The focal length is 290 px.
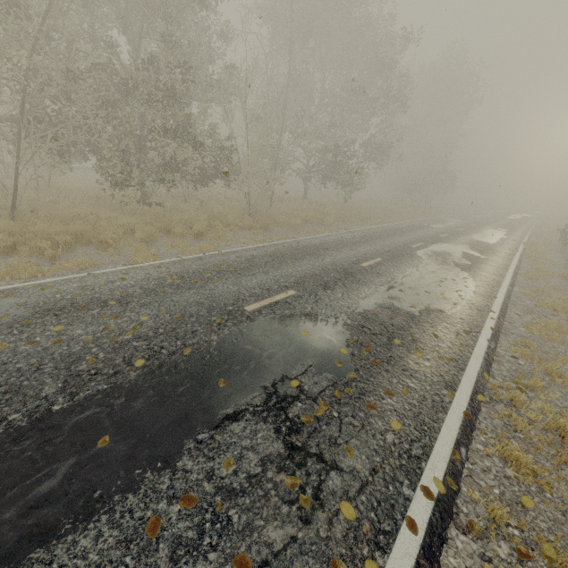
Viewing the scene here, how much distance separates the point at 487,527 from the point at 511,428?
1665 mm

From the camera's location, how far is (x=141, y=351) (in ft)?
13.1

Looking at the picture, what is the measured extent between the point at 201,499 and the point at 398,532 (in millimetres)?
1678

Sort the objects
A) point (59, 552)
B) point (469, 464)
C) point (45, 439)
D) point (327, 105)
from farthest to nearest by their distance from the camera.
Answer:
point (327, 105)
point (469, 464)
point (45, 439)
point (59, 552)

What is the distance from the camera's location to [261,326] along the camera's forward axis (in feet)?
16.4

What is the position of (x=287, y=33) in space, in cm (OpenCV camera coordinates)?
(22, -1607, 1835)

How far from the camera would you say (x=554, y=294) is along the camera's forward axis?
9637 millimetres

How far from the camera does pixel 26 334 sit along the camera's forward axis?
4079 mm

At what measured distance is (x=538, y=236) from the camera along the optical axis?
23.3 m

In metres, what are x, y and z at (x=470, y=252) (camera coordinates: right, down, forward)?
(8.68, -1.45, 13.32)

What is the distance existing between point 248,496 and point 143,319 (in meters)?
3.27

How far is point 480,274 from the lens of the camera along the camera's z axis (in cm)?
1017

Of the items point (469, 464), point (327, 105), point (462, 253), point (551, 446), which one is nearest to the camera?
point (469, 464)

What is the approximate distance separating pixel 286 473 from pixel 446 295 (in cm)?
677

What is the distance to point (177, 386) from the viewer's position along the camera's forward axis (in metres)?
3.48

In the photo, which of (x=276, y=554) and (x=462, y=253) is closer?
(x=276, y=554)

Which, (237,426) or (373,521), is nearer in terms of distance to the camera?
(373,521)

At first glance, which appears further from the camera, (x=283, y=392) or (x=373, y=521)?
(x=283, y=392)

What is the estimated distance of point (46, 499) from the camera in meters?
2.24

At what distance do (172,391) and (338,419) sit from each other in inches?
78.8

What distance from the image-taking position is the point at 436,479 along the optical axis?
2881mm

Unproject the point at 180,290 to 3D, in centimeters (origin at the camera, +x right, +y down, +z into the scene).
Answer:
(-218, 13, 600)

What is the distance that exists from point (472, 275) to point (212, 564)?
425 inches
